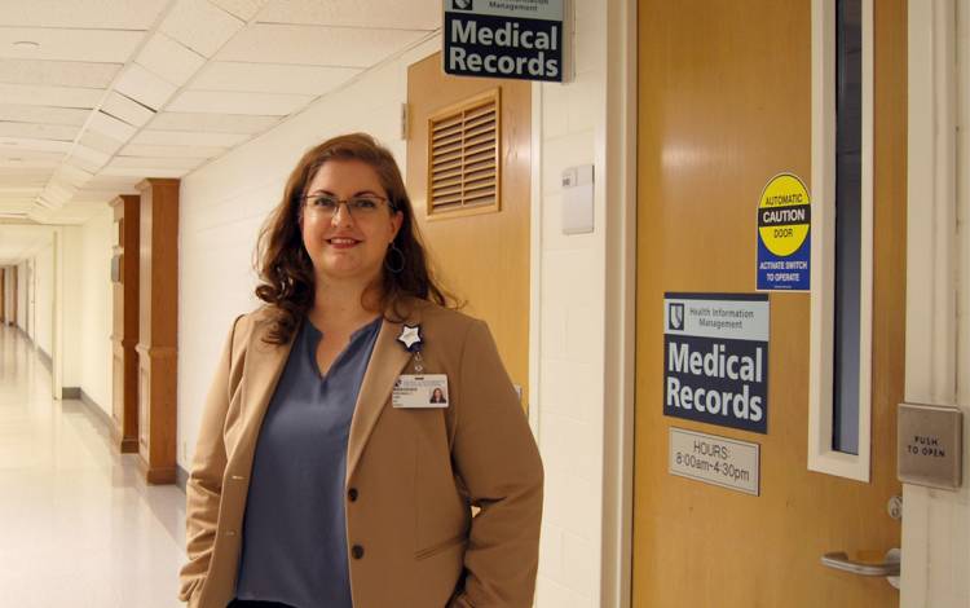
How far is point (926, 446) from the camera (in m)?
1.695
